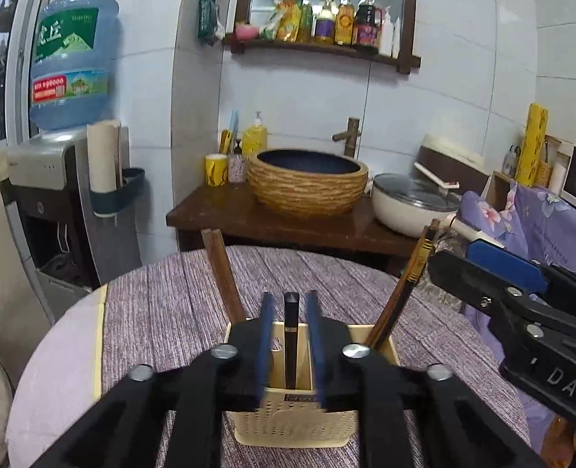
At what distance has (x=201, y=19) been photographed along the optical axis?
2.037 feet

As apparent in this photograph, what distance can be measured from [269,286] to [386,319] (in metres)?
0.309

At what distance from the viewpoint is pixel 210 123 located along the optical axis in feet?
3.170

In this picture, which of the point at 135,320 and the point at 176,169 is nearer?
the point at 135,320

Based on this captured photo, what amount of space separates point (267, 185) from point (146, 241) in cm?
48.6

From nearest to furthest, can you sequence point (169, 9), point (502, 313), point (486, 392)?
point (502, 313) → point (486, 392) → point (169, 9)

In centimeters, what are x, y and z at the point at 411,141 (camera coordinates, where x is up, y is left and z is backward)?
(38.3, -51.4, -101.4)

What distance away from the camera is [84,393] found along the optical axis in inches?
9.50

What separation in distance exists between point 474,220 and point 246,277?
633mm

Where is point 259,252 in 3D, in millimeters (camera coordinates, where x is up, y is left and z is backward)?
(-41, 64, -608)

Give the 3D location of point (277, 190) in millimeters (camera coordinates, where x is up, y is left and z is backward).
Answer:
(118, 28, -731)

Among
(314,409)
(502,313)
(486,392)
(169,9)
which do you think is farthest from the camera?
(169,9)

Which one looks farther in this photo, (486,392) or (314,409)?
(486,392)

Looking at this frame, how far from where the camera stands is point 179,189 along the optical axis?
816 mm

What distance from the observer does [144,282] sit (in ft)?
1.526

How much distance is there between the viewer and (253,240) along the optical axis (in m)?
0.759

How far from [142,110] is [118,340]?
2.106 ft

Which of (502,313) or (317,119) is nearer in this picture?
(502,313)

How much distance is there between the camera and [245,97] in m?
0.996

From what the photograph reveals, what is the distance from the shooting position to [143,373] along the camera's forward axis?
6.5cm

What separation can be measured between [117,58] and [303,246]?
81.6cm

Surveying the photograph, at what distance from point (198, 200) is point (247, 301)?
49.5 centimetres

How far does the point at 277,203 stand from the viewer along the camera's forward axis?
0.763 metres
